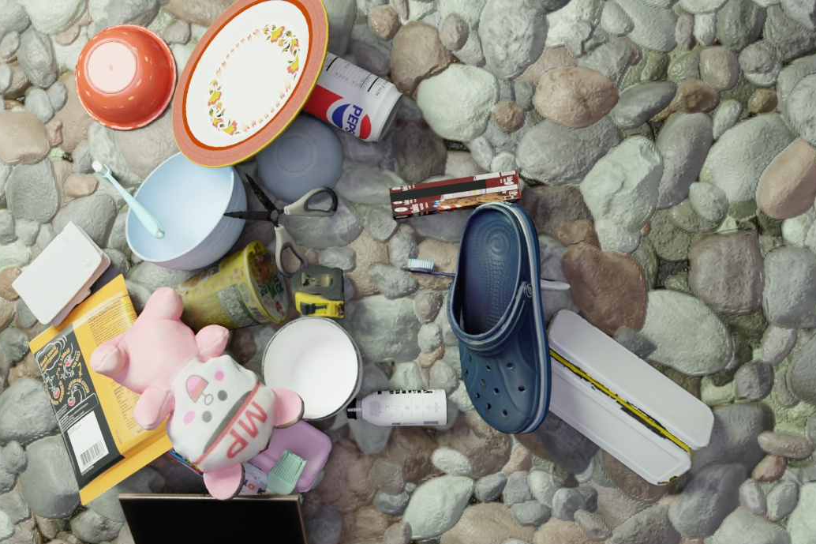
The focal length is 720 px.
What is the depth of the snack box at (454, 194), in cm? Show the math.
Edge pixels: (390, 205), (519, 184)
True size ~ 14.9 cm
Size in the image = sqrt((519 - 390)**2 + (205 - 184)**2) = 131 px
Depth = focal length * true size / size in the image = 720 * 14.9 / 131 = 81.9 cm
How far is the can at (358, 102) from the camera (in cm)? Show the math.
Edge pixels: (317, 81), (393, 119)
True size ~ 9.7 cm
Size in the image = sqrt((393 - 317)**2 + (119 - 81)**2) = 85 px
Depth = focal length * true size / size in the image = 720 * 9.7 / 85 = 82.2 cm
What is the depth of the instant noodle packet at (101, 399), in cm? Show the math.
Edge pixels: (76, 307), (133, 474)
True size ~ 20.7 cm
Size in the image = sqrt((133 - 76)**2 + (474 - 307)**2) = 176 px
Depth = focal length * true size / size in the image = 720 * 20.7 / 176 = 84.7 cm
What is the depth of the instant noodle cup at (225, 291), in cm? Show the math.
Edge pixels: (175, 288), (287, 288)
True size ~ 12.9 cm
Size in the image = 287 - 175 = 112 px
Depth = focal length * true size / size in the image = 720 * 12.9 / 112 = 82.9 cm
